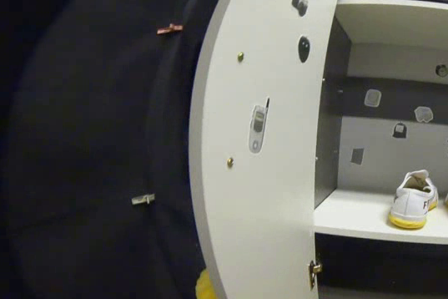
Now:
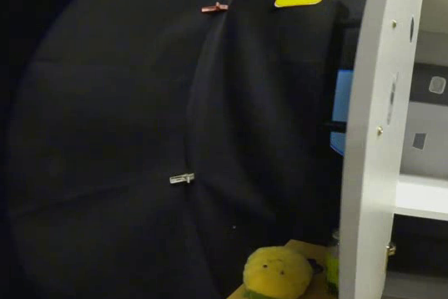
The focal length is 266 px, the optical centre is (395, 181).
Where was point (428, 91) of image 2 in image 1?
[363, 105]
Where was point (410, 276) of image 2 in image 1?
[352, 292]
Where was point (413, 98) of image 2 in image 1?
[348, 113]
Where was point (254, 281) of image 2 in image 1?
[204, 296]
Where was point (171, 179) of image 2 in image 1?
[133, 199]
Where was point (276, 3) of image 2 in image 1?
hidden
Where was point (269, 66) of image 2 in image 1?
hidden
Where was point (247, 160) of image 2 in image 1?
hidden
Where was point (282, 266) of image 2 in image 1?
hidden
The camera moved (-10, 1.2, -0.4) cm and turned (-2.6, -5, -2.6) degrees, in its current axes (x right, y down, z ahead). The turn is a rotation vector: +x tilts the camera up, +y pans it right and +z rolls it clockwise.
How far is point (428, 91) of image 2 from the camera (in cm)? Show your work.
In image 1: (363, 105)
Lens distortion: too large to triangulate
Depth ≈ 64.8 cm
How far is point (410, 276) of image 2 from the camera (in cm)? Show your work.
In image 1: (352, 292)
Lens distortion: too large to triangulate
Depth ≈ 52.2 cm
